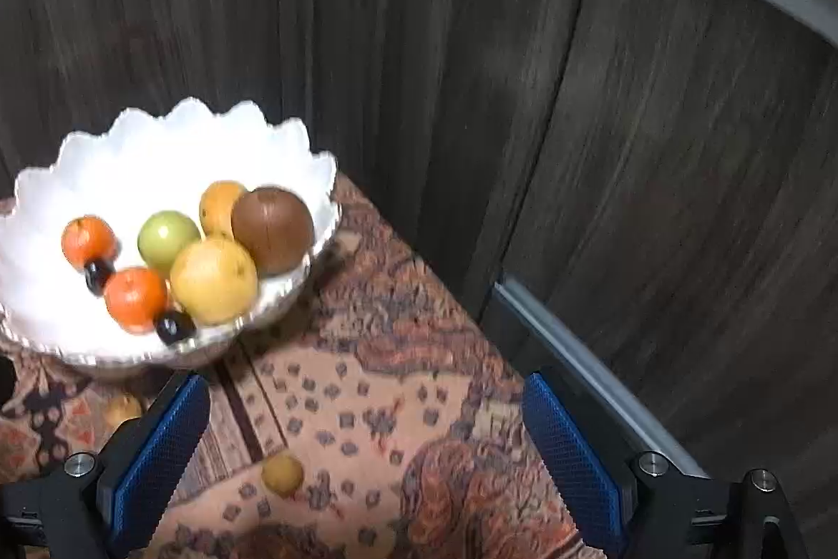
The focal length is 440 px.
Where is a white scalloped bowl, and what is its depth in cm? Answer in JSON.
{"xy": [145, 165], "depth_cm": 37.4}
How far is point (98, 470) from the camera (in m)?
0.066
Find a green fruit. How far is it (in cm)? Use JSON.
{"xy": [165, 232], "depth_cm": 28.8}
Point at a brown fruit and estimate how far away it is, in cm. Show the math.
Position in the image: (273, 223)
Opposite edges: (246, 247), (305, 205)
Span in pixels = sqrt((305 - 246)^2 + (247 - 205)^2) = 72 px
Real span ≈ 4.6 cm
Distance from the camera = focal length * real span / span in pixels = 440 * 4.6 / 72 = 28.1 cm
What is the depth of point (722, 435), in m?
0.232
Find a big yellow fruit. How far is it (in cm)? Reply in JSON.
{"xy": [213, 278], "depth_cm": 25.3}
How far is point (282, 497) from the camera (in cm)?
21.2
